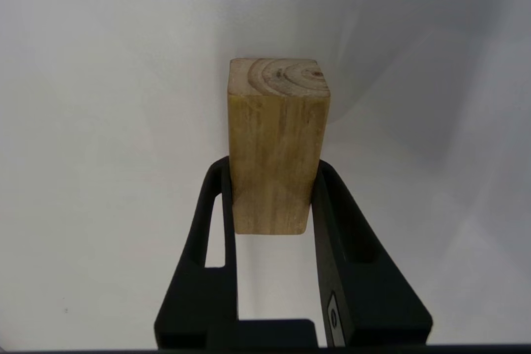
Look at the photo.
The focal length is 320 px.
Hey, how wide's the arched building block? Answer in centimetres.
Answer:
2.8 cm.
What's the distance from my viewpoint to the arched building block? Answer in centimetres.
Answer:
9.5 cm.
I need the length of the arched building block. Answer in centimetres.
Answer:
6.3 cm.
